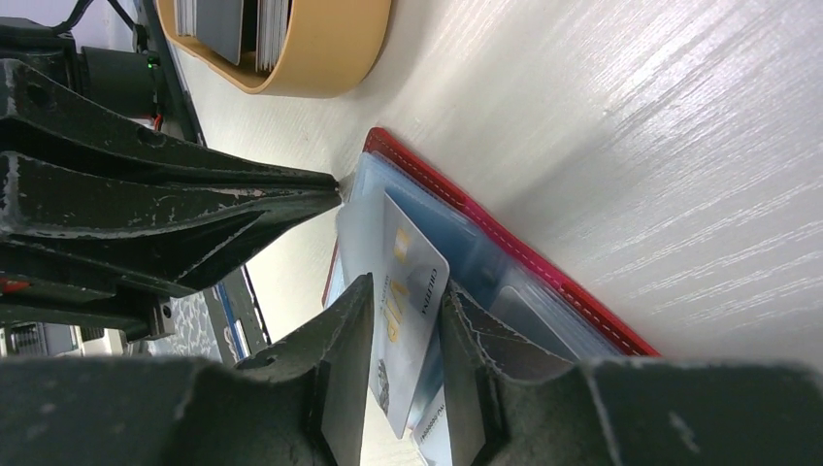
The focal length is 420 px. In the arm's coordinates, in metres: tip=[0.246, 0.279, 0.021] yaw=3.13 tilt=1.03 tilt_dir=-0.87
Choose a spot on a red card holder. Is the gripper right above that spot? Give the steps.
Red card holder: pixel (381, 145)
Going straight down, the gripper lands at: (404, 281)
Offset right in the picture: about -0.031 m
Offset up in the picture: about 0.049 m
Picture right, in the arm's axes = (cos(yaw), sin(yaw)) = (cos(3.13), sin(3.13)) = (-1.000, 0.012)
Picture up, in the arm's axes = (-sin(yaw), cos(yaw)) = (-0.012, -1.000)
Move = offset right * picture right + offset up * picture up = -0.031 * (-1.000, 0.012) + 0.049 * (-0.012, -1.000) = (0.030, -0.049) m
New position = tip + move = (0.246, 0.279) + (0.030, -0.049) = (0.276, 0.230) m
Distance to move = sqrt(0.030^2 + (-0.049)^2) = 0.057 m
Lined up (within 0.02 m)? 0.057 >= 0.02, so no
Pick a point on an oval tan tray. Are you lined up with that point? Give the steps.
Oval tan tray: pixel (335, 33)
Going straight down, the gripper lands at: (404, 281)
Offset right in the picture: about -0.024 m
Offset up in the picture: about 0.086 m
Picture right, in the arm's axes = (cos(yaw), sin(yaw)) = (cos(3.13), sin(3.13)) = (-1.000, 0.012)
Picture up, in the arm's axes = (-sin(yaw), cos(yaw)) = (-0.012, -1.000)
Move = offset right * picture right + offset up * picture up = -0.024 * (-1.000, 0.012) + 0.086 * (-0.012, -1.000) = (0.023, -0.086) m
New position = tip + move = (0.246, 0.279) + (0.023, -0.086) = (0.269, 0.193) m
Distance to move = sqrt(0.023^2 + (-0.086)^2) = 0.089 m
Lined up (within 0.02 m)? 0.089 >= 0.02, so no
